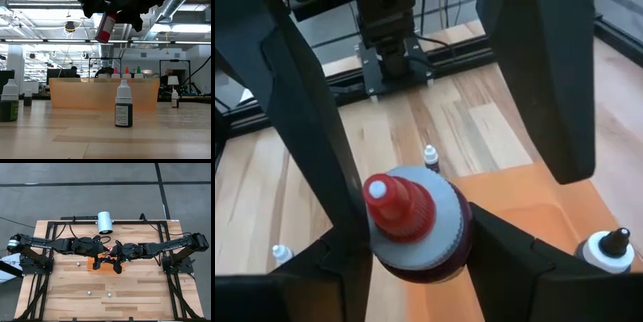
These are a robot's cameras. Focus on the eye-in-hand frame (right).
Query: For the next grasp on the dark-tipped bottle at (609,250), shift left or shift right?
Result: Right
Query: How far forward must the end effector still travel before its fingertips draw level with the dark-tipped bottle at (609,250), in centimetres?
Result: 6.7 centimetres
